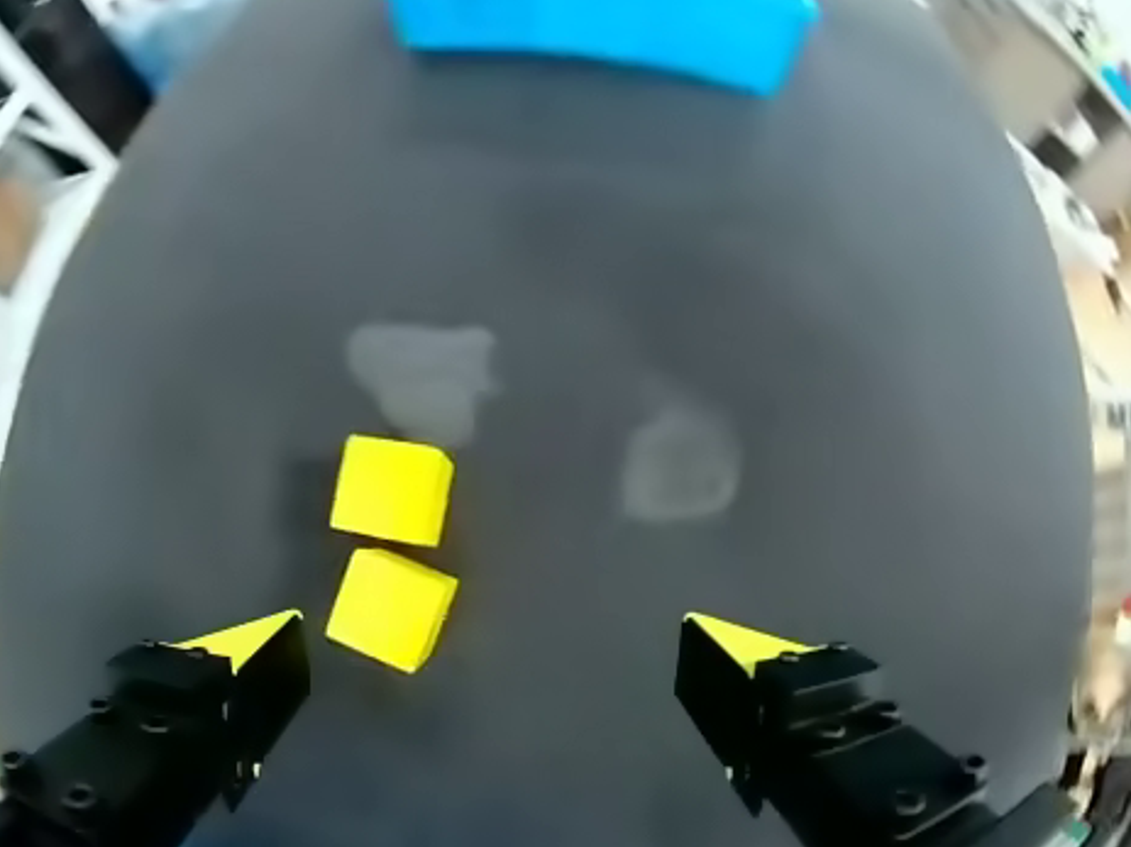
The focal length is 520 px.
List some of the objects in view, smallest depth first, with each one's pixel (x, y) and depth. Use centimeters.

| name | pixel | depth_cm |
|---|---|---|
| yellow cube | [392, 609] | 14.7 |
| yellow cube | [387, 489] | 15.7 |

